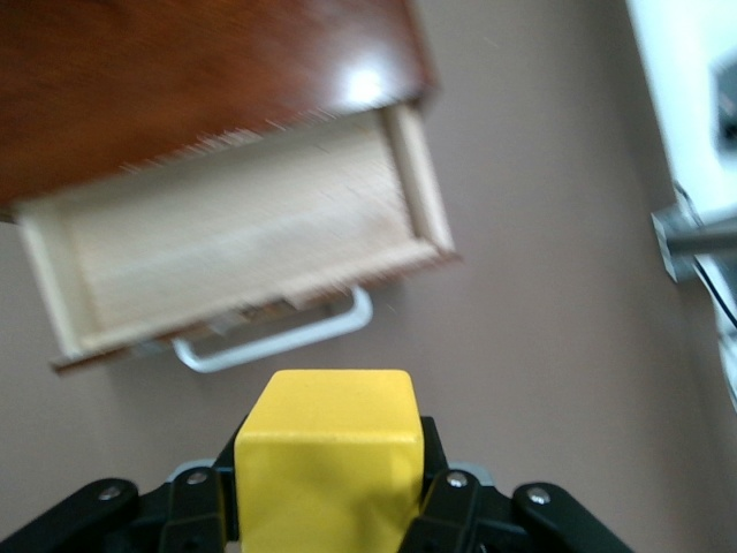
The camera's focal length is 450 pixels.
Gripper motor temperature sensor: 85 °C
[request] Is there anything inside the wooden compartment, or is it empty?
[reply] The wooden compartment looks empty.
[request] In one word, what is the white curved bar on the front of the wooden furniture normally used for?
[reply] Pulling
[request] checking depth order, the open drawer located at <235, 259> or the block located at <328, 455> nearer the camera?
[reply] The block
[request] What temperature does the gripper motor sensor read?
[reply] 85 °C
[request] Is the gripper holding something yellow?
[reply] Yes, it is.
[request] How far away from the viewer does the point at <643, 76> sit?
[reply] Roughly 58.6 cm
